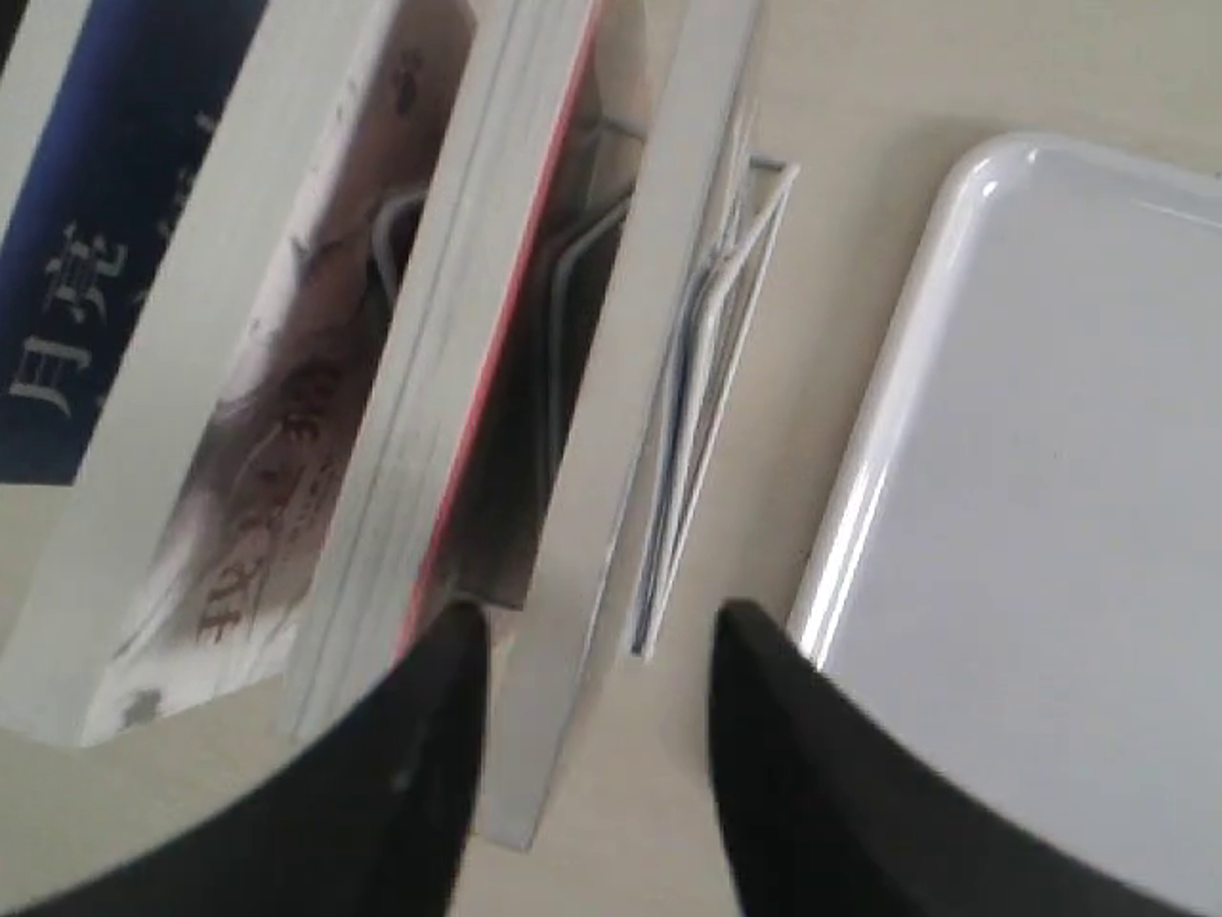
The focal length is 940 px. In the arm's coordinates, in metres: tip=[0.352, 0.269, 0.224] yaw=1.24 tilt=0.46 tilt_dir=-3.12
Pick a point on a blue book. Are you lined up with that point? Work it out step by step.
Blue book: at (155, 65)
Spot straight below the gripper: (604, 670)
Offset right in the image ≈ -0.087 m
Offset up in the image ≈ 0.096 m
Image right, in the arm's axes = (cos(yaw), sin(yaw)) = (cos(1.24), sin(1.24)) = (0.325, 0.946)
Image up, in the arm's axes = (-sin(yaw), cos(yaw)) = (-0.946, 0.325)
Move = offset right × image right + offset up × image up = -0.087 × (0.325, 0.946) + 0.096 × (-0.946, 0.325) = (-0.119, -0.051) m
New position = tip + move = (0.352, 0.269) + (-0.119, -0.051) = (0.233, 0.218) m
Distance to move = √((-0.119)² + (-0.051)²) = 0.129 m
Lined up (within 0.02 m)? 0.129 ≥ 0.02, so no
